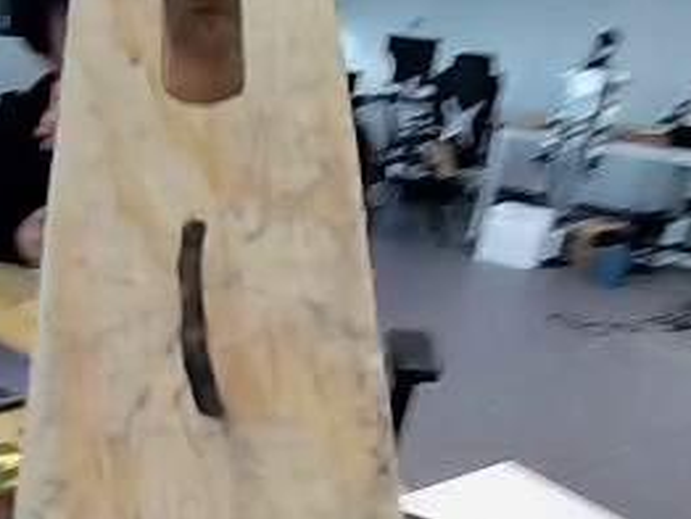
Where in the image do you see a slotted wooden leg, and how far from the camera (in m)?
[209, 288], 0.089 m

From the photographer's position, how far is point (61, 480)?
0.075 meters

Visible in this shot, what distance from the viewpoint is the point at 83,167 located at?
3.78 inches

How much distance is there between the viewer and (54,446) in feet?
0.252

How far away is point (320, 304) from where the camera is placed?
0.297 ft

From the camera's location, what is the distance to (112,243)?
9.1cm

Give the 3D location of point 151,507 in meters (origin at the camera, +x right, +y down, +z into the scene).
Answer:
(-0.019, 0.024, 0.075)

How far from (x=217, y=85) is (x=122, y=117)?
0.014 meters

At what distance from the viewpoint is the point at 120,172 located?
9.6cm

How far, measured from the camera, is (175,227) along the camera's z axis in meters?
0.093

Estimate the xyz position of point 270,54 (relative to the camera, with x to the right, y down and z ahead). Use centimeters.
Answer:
(-1.0, -2.5, 10.8)

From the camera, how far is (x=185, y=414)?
0.081 metres
